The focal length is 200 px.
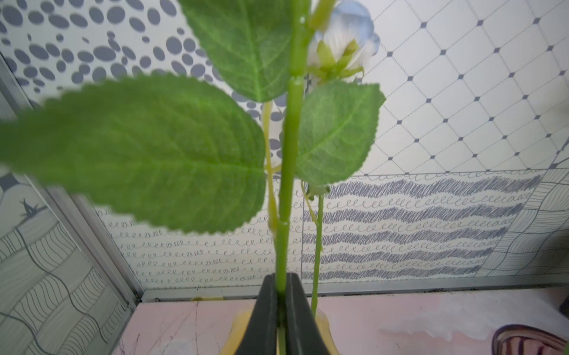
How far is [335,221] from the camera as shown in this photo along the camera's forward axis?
0.382 meters

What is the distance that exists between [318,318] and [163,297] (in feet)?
1.136

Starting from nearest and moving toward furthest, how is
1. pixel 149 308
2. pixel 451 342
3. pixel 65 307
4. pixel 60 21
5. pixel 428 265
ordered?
pixel 60 21 < pixel 65 307 < pixel 451 342 < pixel 149 308 < pixel 428 265

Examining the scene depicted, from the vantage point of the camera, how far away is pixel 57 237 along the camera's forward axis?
0.328m

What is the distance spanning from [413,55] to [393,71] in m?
0.027

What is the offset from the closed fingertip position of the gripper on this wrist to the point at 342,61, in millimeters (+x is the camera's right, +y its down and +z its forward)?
(61, -153, 102)

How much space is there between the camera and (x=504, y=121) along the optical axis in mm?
298

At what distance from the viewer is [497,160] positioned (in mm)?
328

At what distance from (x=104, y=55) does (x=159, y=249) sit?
33.2cm

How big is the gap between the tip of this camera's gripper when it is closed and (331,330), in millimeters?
380

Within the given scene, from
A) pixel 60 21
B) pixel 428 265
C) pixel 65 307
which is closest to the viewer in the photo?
pixel 60 21

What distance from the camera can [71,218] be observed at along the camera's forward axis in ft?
1.103

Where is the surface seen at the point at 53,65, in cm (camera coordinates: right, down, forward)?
(-28.8, -12.7, 25.2)

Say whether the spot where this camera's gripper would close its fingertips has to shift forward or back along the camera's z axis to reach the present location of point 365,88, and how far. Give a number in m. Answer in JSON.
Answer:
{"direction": "back", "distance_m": 0.025}

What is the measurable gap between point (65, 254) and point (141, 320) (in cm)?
18.4

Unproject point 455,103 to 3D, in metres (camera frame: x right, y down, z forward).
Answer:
(0.249, -0.092, 0.284)

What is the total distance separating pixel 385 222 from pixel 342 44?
1.046 feet

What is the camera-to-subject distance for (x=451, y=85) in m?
0.272

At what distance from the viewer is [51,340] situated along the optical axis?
314mm

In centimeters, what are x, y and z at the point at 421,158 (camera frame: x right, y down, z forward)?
(22.7, -2.2, 32.3)

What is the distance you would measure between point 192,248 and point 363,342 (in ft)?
1.202

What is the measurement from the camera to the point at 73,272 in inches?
13.75

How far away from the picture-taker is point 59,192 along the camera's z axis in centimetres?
31.4

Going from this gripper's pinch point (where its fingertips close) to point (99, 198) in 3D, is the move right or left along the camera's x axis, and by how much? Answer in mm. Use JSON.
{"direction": "left", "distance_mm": 41}

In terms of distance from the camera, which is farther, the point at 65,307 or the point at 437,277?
the point at 437,277

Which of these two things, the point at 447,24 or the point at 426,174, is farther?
the point at 426,174

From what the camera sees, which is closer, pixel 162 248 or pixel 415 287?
pixel 162 248
